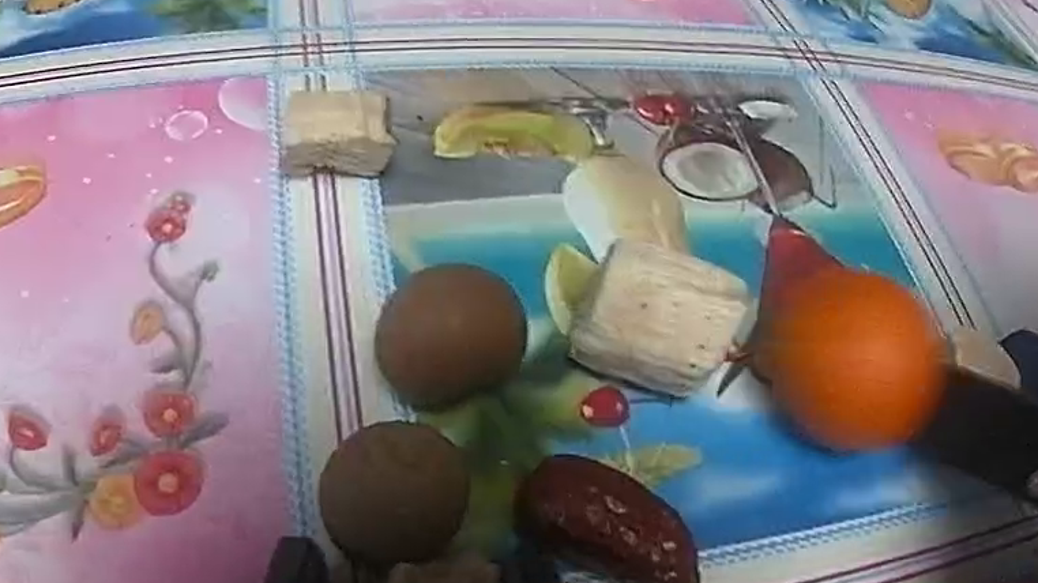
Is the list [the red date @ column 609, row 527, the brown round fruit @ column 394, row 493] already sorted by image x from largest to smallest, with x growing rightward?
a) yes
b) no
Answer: a
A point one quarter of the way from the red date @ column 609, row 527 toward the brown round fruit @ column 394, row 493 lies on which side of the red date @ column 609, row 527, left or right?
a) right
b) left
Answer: b
